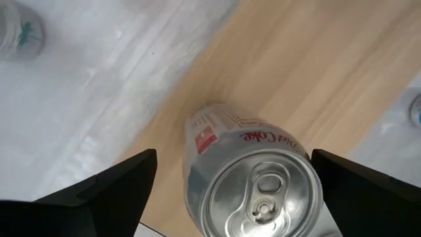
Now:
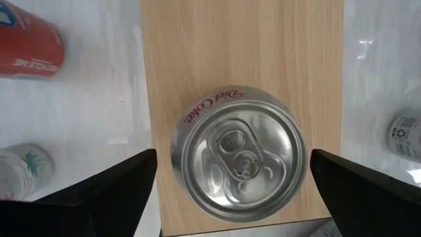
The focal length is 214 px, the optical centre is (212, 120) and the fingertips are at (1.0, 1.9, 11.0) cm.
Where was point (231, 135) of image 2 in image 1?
[273, 178]
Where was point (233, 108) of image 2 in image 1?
[288, 157]
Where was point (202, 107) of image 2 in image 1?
[265, 137]
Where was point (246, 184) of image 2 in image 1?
[250, 228]
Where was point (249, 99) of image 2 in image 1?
[303, 158]
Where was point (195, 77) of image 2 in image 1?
[233, 91]
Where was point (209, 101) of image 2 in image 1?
[272, 136]
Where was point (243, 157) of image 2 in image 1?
[267, 202]
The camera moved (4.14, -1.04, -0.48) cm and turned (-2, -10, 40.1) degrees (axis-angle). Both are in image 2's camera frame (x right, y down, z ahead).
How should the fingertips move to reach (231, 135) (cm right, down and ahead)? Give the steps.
In image 1: (273, 178)
Lens distortion: small
With the camera's turn undone = (273, 178) rotated by (2, 10, -40.1) degrees = (336, 105)
Shift in x = 336 - 231 = 105 px
Pixels from centre = 336 - 212 = 124 px
Depth = (focal length · move right - pixels from centre · move ahead) / shift = (214 · 4.14 - 124 · (-0.48)) / 105 = (885.96 - (-59.52)) / 105 = 945.48 / 105 = 9.0 cm
Right of the camera = (x - centre x) · depth / focal length = (231 - 212) · 9.0 / 214 = 0.8 cm
Down from the camera = (y - centre y) · depth / focal length = (135 - 120) · 9.0 / 214 = 0.6 cm
Offset = (right, down, depth) - fingertips = (0.8, 0.6, 9.0) - (1.0, 1.9, 11.0) = (-0.2, -1.3, -2.0) cm
Between the fingers? no
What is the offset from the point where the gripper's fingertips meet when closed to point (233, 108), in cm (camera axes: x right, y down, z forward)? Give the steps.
In image 1: (288, 157)
Lens distortion: small
With the camera's turn undone = (288, 157) rotated by (2, 10, -40.1) degrees = (334, 77)
Shift in x = 334 - 233 = 101 px
Pixels from centre = 334 - 212 = 122 px
Depth = (focal length · move right - pixels from centre · move ahead) / shift = (214 · 4.14 - 122 · (-0.48)) / 101 = (885.96 - (-58.56)) / 101 = 944.52 / 101 = 9.4 cm
Right of the camera = (x - centre x) · depth / focal length = (233 - 212) · 9.4 / 214 = 0.9 cm
Down from the camera = (y - centre y) · depth / focal length = (108 - 120) · 9.4 / 214 = -0.5 cm
Offset = (right, down, depth) - fingertips = (0.9, -0.5, 9.4) - (1.0, 1.9, 11.0) = (-0.1, -2.4, -1.6) cm
Between the fingers? no
